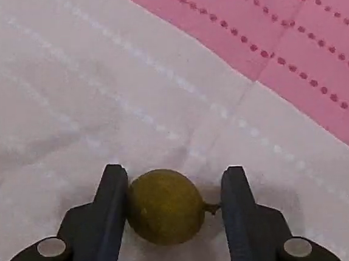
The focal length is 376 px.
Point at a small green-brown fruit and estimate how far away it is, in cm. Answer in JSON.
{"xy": [165, 207], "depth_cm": 10.7}
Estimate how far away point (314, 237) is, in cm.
12.1
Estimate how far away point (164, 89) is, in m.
0.147
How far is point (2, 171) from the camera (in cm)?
13.2
